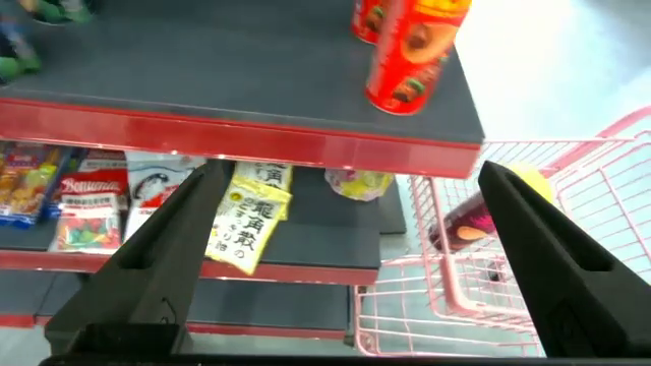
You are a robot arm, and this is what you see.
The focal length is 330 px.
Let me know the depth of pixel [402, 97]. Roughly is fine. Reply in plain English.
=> In this image, the depth of pixel [402, 97] is roughly 32 cm.
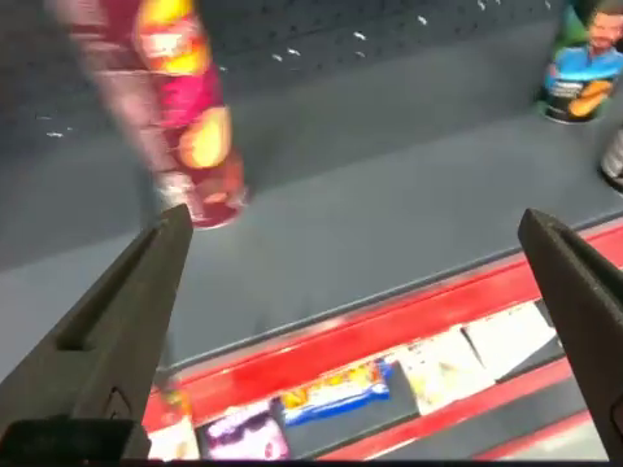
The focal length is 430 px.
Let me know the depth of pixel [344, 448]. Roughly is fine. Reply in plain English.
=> In this image, the depth of pixel [344, 448] is roughly 63 cm.
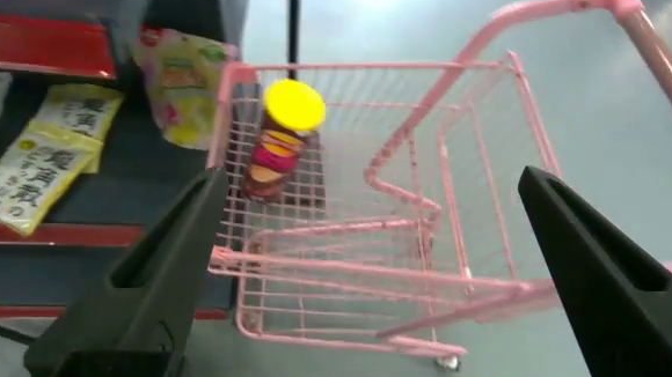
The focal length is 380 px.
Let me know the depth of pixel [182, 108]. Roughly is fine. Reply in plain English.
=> In this image, the depth of pixel [182, 108] is roughly 68 cm.
